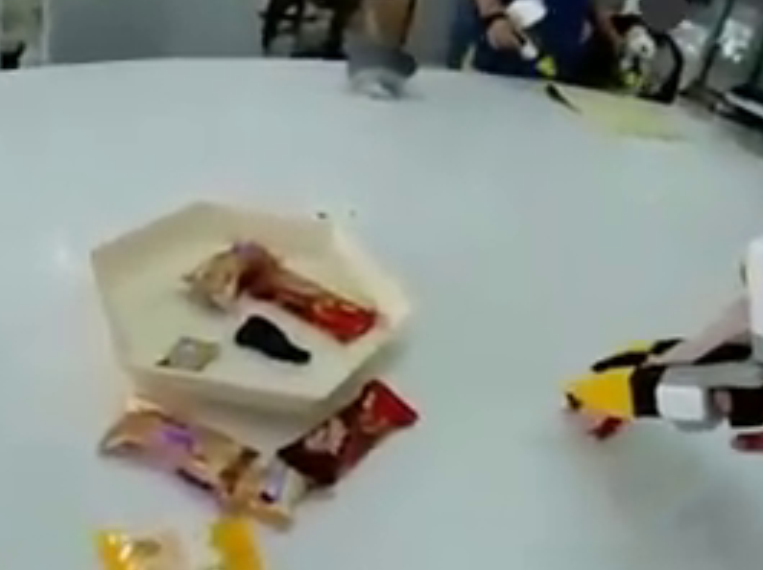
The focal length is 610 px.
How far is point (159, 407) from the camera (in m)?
0.317
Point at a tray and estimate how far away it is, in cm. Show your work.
Pixel: (142, 269)
Opposite edges: (98, 293), (404, 324)
Apparent size = √((404 − 98)² + (324 − 293)²) = 308 px
True size ≈ 20.5 cm
Distance from the camera = focal length × true size ÷ apparent size = 610 × 20.5 ÷ 308 = 40.6 cm
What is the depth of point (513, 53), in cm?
135.9
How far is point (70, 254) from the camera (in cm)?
42.4
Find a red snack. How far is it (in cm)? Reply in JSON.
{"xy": [332, 447], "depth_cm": 32.1}
